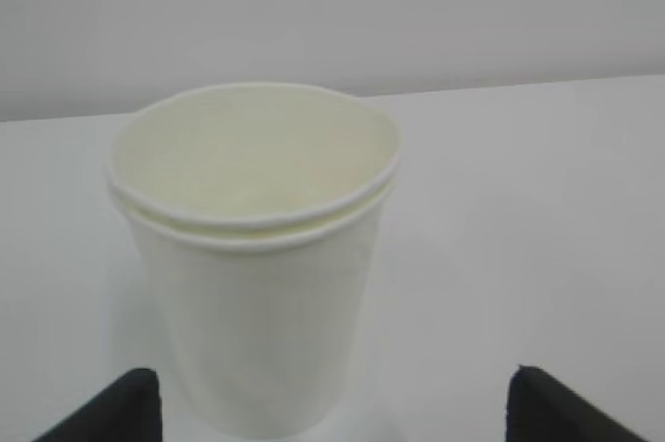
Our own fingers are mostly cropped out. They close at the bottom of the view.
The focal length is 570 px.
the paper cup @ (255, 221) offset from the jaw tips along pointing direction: 13 mm
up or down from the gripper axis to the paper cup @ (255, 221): Up
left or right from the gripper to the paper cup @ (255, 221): Left
